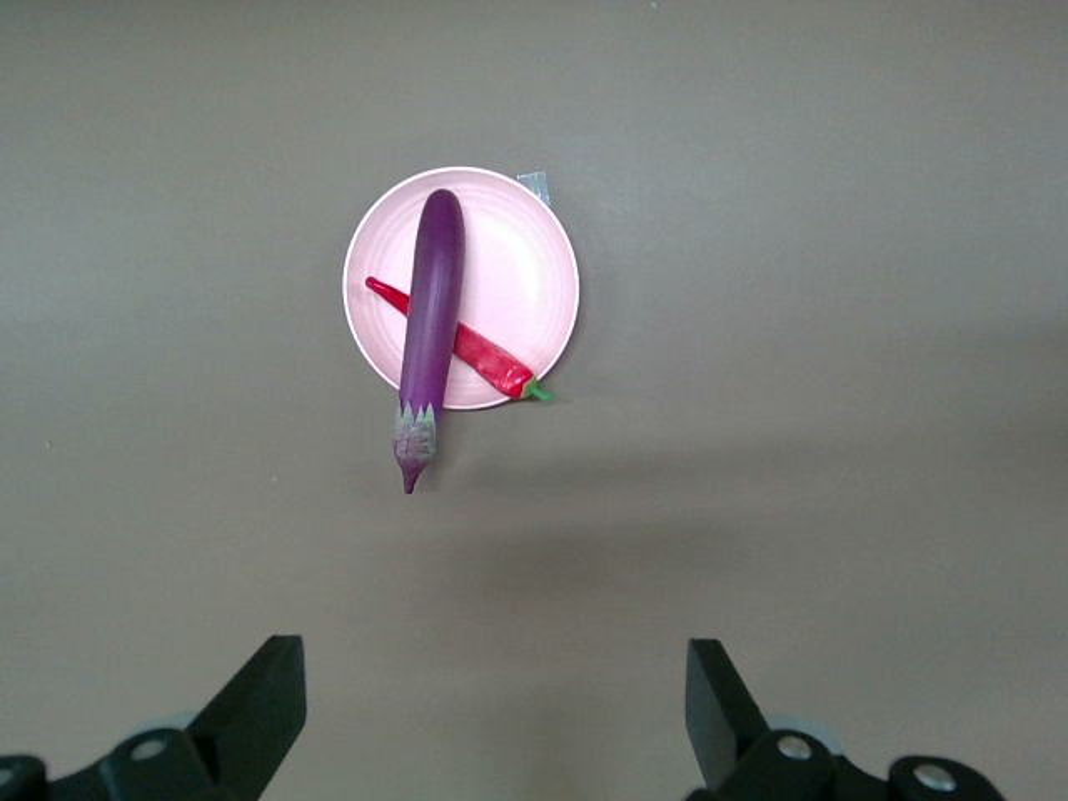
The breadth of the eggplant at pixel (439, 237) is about 4 centimeters.
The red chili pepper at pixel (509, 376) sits 54 centimeters from the camera.
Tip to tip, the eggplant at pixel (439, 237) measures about 25 centimeters.
